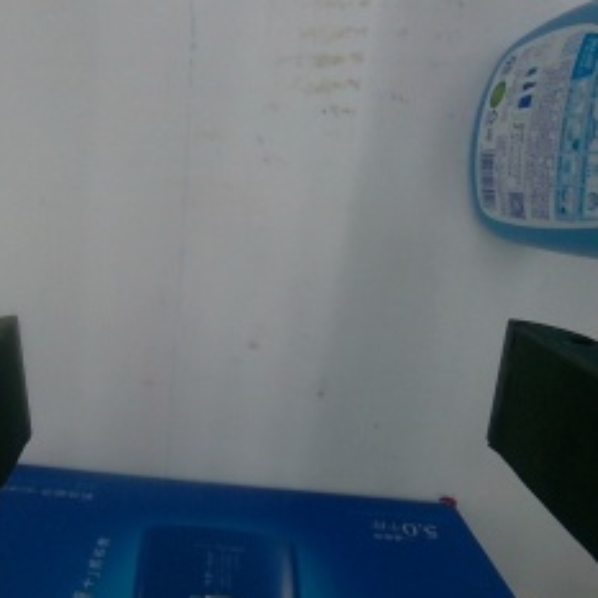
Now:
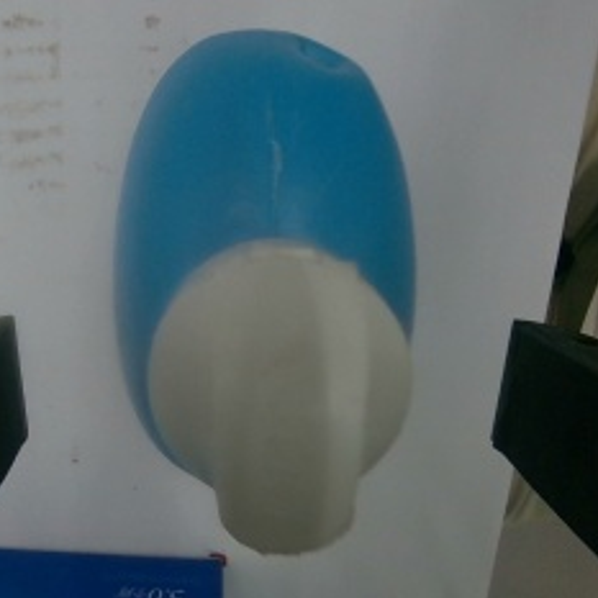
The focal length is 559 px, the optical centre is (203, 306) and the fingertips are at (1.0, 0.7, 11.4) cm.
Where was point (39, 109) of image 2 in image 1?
[344, 35]
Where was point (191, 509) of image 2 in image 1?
[430, 449]
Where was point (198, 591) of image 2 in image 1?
[448, 528]
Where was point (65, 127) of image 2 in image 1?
[366, 54]
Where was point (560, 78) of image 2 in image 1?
out of view
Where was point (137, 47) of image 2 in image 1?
out of view
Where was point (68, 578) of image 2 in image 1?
[310, 513]
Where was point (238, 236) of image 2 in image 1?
out of view
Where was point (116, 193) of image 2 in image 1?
[406, 123]
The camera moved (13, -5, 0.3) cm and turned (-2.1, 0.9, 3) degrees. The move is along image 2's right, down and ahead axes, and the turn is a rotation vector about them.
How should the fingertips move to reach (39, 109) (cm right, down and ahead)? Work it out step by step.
Same point in image 1: (344, 35)
Lens distortion: small
Corrected for the turn = (344, 35) rotated by (2.1, -0.9, -3) degrees = (322, 3)
Disparity in x = 322 - 39 = 283 px
Pixels from centre = 322 - 203 = 119 px
Depth = (focal length · move right - pixels from centre · move ahead) / disparity = (559 · 13 - 119 · 0.3) / 283 = (7267 - 35.7) / 283 = 7231.3 / 283 = 25.6 cm
Right of the camera = (x - centre x) · depth / focal length = (39 - 203) · 25.6 / 559 = -7.5 cm
Down from the camera = (y - centre y) · depth / focal length = (109 - 306) · 25.6 / 559 = -9.0 cm
Offset = (right, down, depth) - fingertips = (-7.5, -9.0, 25.6) - (1.0, 0.7, 11.4) = (-8.5, -9.7, 14.2) cm
Between the fingers? no
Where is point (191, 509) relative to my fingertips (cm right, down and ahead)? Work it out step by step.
Same point in image 1: (430, 449)
Lens distortion: small
Corrected for the turn = (430, 449) rotated by (2.1, -0.9, -3) degrees = (425, 415)
Disparity in x = 425 - 191 = 234 px
Pixels from centre = 425 - 203 = 222 px
Depth = (focal length · move right - pixels from centre · move ahead) / disparity = (559 · 13 - 222 · 0.3) / 234 = (7267 - 66.6) / 234 = 7200.4 / 234 = 30.8 cm
Right of the camera = (x - centre x) · depth / focal length = (191 - 203) · 30.8 / 559 = -0.7 cm
Down from the camera = (y - centre y) · depth / focal length = (509 - 306) · 30.8 / 559 = 11.2 cm
Offset = (right, down, depth) - fingertips = (-0.7, 11.2, 30.8) - (1.0, 0.7, 11.4) = (-1.7, 10.5, 19.4) cm
Between the fingers? no
